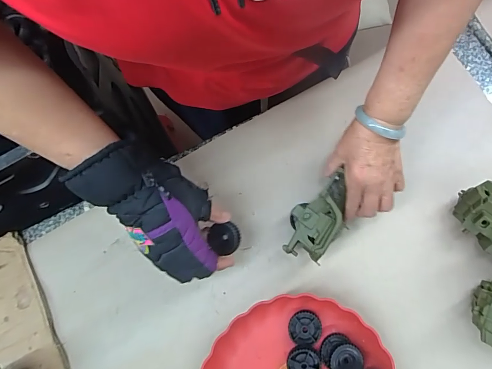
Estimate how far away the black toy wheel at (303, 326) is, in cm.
44.3
